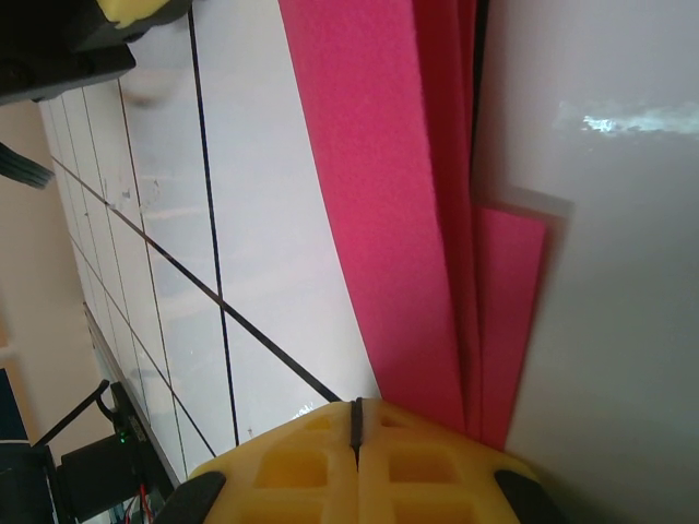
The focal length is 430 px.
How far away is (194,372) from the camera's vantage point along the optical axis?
21.2 centimetres

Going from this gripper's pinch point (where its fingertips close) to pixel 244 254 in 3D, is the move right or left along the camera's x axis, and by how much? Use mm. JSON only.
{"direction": "left", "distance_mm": 34}

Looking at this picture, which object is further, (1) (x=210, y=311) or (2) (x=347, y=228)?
(1) (x=210, y=311)

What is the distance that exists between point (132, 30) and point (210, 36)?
0.024 m

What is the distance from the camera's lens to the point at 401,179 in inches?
2.60

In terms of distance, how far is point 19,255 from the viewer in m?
0.561

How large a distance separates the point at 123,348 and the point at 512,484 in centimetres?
41.3

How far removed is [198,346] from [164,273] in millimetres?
46

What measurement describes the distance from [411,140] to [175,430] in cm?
29.0

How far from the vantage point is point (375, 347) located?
0.086 m

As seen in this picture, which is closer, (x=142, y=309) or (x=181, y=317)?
(x=181, y=317)

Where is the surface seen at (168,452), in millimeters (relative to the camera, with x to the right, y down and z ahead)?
(-141, 146, 336)

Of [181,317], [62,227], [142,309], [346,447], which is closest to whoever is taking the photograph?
[346,447]

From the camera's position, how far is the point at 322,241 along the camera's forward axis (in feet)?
0.317

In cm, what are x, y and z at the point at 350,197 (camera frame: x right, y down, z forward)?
(0.0, -1.2, 7.7)

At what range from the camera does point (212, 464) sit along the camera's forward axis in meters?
0.065

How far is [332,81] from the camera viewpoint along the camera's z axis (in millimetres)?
71

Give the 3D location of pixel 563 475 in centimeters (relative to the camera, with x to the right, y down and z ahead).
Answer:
(3.1, 3.0, 6.2)

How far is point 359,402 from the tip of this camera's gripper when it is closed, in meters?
0.009

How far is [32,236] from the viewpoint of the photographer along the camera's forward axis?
560 mm

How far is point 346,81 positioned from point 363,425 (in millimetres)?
59

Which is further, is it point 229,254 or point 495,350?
point 229,254

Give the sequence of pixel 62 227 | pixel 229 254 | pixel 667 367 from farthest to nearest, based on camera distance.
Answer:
1. pixel 62 227
2. pixel 229 254
3. pixel 667 367

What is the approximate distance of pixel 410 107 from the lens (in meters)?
0.060

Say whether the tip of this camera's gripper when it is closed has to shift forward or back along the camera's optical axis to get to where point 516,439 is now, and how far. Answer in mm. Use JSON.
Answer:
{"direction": "back", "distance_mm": 26}

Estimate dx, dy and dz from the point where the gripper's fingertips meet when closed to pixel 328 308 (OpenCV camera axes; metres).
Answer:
(-0.007, -0.025, 0.008)

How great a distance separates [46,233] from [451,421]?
0.650 meters
